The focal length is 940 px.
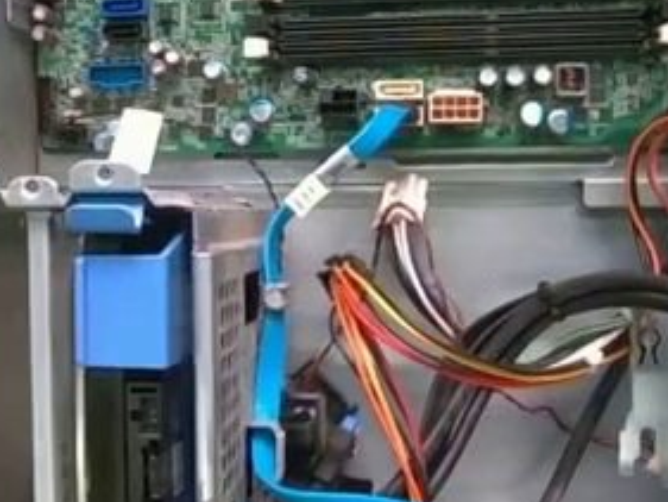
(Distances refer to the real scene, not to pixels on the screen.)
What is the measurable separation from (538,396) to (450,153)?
9.9cm

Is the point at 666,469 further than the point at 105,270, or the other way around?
the point at 666,469

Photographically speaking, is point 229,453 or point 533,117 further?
point 533,117

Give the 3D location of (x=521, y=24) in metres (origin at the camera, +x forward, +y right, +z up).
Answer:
(0.343, 0.067, 0.081)

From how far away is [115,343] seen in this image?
221 mm

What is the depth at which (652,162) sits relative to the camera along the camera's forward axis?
0.331m

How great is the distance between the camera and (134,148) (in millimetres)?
308

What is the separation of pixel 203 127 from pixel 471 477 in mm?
171

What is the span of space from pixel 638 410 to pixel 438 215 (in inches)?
4.07

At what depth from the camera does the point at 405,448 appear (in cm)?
30.2

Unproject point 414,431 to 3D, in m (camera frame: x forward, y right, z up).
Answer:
(0.303, 0.026, -0.058)

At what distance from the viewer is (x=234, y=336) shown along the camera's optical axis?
26.0 cm

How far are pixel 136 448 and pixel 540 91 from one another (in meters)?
0.202

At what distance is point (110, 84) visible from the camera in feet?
1.187

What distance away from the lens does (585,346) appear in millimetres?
313

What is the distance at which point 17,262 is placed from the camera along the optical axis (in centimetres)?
36.4

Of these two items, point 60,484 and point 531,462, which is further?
point 531,462

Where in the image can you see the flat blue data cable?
[272, 365]
